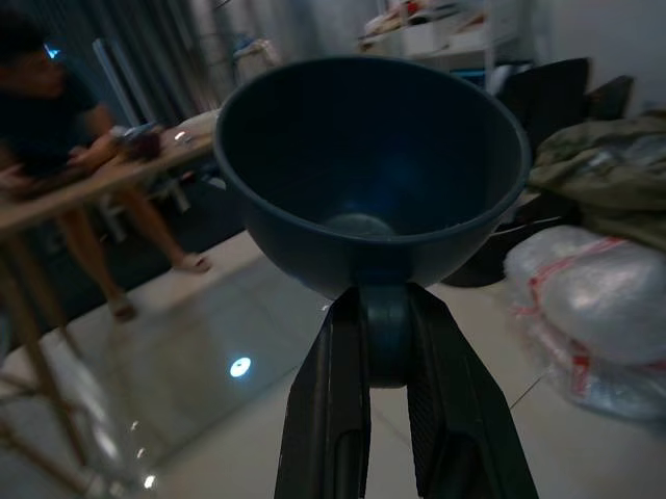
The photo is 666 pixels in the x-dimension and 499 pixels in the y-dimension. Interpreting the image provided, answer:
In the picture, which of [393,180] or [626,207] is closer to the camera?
[393,180]

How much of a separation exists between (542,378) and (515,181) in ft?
3.73

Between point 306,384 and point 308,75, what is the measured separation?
0.09m

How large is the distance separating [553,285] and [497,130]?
0.99m

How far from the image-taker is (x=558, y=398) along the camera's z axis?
1.01 metres

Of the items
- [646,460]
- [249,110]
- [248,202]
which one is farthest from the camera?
[646,460]

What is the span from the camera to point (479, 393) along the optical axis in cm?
7.2

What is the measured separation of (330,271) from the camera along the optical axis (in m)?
0.10

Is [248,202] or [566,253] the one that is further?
[566,253]

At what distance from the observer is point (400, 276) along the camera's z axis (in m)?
0.10

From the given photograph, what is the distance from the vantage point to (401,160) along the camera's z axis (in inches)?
6.24

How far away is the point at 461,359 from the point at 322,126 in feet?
0.32

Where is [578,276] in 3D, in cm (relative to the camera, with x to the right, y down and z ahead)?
(53.9, 6.2, 93.9)

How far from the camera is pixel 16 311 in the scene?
109.1cm

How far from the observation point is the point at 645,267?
0.86 m

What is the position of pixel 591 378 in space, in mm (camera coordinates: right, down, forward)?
(587, 298, 969)

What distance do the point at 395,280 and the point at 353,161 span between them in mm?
75

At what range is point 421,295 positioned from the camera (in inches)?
3.59

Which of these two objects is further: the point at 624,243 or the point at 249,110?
the point at 624,243

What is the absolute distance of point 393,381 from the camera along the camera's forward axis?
0.295ft

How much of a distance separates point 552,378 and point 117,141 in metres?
1.41

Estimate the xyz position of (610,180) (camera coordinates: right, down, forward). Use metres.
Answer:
(0.633, -0.155, 0.972)

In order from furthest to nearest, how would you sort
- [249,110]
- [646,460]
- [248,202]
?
[646,460] > [249,110] > [248,202]
